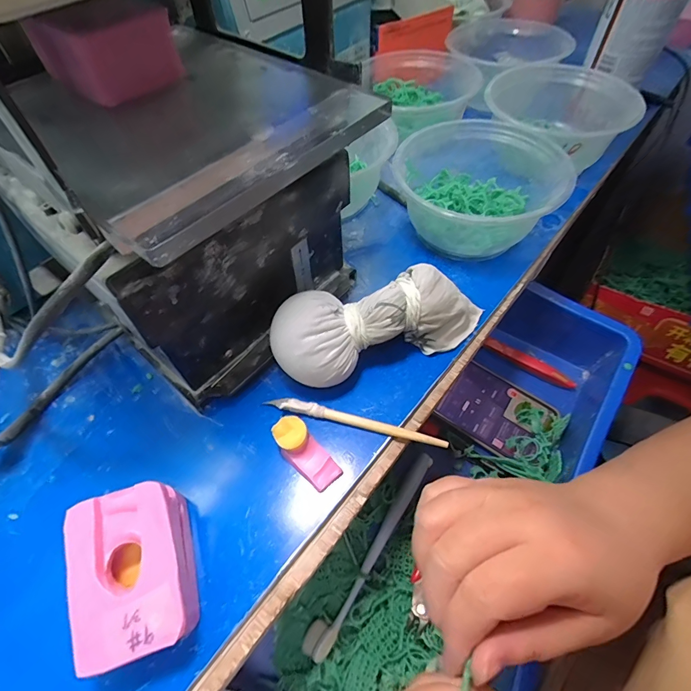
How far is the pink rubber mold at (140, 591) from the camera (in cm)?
19.3
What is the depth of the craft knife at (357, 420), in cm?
25.3
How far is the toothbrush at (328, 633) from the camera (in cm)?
33.1
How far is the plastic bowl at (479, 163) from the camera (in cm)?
33.5
